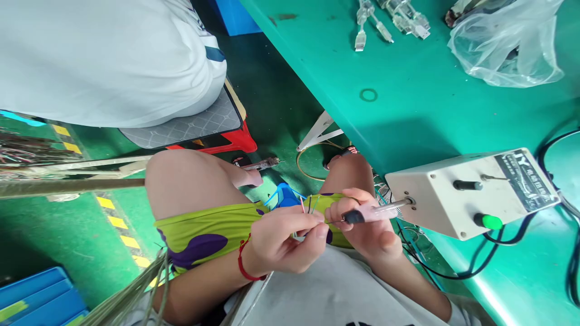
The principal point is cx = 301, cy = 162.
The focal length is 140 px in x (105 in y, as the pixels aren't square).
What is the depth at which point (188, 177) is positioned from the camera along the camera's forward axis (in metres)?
0.291

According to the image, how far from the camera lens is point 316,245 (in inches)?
5.26

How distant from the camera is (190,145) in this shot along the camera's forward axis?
3.071 ft

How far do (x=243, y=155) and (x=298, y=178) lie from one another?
0.410 metres

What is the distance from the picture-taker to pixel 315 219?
0.142 m

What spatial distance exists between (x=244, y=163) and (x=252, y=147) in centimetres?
16.6

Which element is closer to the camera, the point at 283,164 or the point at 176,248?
the point at 176,248

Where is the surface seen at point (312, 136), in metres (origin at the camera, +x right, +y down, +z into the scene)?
(0.053, -0.161, 0.666)

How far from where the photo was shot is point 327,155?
1025 mm

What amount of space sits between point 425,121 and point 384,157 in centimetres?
11.6

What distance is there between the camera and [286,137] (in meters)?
1.021

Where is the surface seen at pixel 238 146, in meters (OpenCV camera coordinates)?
(-0.347, -0.115, 0.790)

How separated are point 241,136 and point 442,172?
2.647ft

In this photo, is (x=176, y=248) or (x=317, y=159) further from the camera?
(x=317, y=159)

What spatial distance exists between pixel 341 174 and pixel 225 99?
1.637 ft

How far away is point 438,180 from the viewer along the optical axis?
14.5 centimetres

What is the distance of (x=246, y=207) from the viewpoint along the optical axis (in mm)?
363

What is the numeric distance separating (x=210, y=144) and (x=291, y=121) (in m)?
0.599

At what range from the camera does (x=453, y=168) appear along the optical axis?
0.150m

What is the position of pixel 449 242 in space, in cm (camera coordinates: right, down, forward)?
(21.2, 15.3, 20.2)
